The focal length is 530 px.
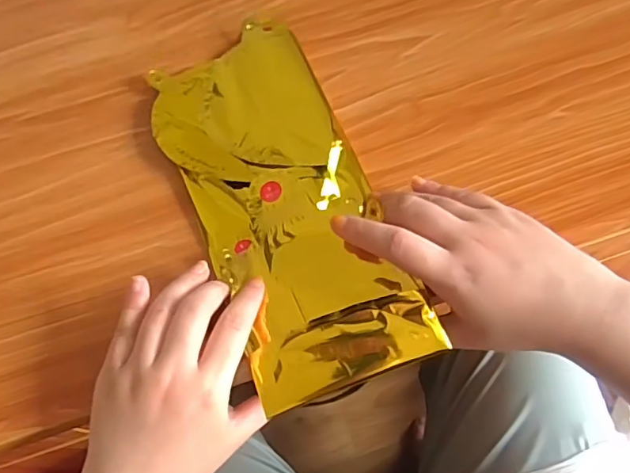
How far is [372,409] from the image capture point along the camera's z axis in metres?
1.03

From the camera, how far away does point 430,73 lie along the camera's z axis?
420 mm

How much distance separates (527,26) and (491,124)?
96 millimetres

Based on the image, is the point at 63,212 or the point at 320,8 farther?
the point at 320,8

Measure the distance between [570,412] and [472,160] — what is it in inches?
10.47

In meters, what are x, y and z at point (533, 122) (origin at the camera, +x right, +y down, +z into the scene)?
(0.160, -0.080, 0.397)

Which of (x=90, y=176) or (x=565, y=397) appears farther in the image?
(x=565, y=397)

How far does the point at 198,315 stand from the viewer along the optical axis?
0.31 metres

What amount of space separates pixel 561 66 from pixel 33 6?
42.2 centimetres

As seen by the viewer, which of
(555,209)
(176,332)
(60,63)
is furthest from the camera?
(60,63)

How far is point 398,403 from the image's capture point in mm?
1037

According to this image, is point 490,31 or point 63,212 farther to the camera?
point 490,31

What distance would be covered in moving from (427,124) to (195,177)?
173 millimetres

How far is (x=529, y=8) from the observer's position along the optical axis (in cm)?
44.2

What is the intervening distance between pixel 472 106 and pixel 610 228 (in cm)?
13.1

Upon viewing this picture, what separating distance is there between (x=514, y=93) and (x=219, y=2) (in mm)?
247

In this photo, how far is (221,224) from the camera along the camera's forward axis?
374 mm

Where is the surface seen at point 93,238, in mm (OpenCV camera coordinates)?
(-154, 4, 377)

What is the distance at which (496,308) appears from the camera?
30.2 centimetres

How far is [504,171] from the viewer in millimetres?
381

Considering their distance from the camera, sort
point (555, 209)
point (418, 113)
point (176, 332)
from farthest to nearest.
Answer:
point (418, 113) → point (555, 209) → point (176, 332)

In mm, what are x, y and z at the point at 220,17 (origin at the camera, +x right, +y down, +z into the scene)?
(-76, -172, 461)

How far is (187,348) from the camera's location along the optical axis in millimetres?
299
